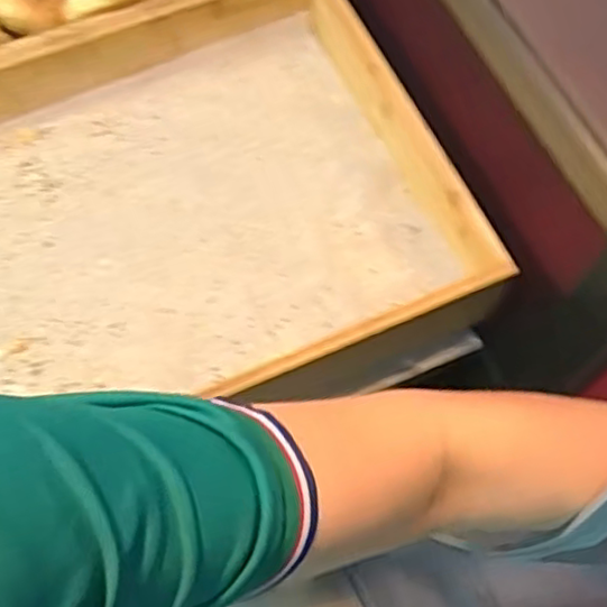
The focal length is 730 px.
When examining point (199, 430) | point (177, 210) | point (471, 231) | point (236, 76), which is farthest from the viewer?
point (236, 76)

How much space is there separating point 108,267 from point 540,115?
1.370 feet

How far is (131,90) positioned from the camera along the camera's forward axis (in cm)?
80.8

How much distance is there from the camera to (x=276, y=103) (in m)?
0.817

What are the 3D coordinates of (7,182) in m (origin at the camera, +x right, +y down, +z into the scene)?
(-0.308, -0.125, 0.769)

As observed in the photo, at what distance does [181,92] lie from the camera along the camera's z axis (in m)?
0.817

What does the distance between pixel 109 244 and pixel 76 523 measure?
550 millimetres

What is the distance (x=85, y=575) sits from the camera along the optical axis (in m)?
0.211

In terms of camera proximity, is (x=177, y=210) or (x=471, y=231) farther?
(x=177, y=210)

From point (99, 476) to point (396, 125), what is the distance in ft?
1.924

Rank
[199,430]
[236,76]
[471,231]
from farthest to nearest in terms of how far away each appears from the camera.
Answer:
[236,76] > [471,231] > [199,430]

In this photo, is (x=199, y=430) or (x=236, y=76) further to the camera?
(x=236, y=76)

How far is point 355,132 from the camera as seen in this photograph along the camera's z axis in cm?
79.4

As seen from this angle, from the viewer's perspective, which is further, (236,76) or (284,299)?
(236,76)

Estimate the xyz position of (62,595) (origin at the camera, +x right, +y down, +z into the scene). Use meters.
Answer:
(-0.069, 0.083, 0.204)

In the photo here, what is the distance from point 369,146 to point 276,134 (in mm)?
99

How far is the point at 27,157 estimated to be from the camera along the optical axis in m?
0.789

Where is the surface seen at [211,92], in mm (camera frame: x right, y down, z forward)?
(-102, -233, 828)

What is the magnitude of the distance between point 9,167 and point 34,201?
2.21 inches

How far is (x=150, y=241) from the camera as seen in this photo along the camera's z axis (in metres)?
0.732

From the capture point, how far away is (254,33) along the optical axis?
81.1 centimetres

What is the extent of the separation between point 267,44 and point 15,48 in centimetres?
26.1

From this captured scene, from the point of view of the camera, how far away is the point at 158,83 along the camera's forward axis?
32.00 inches
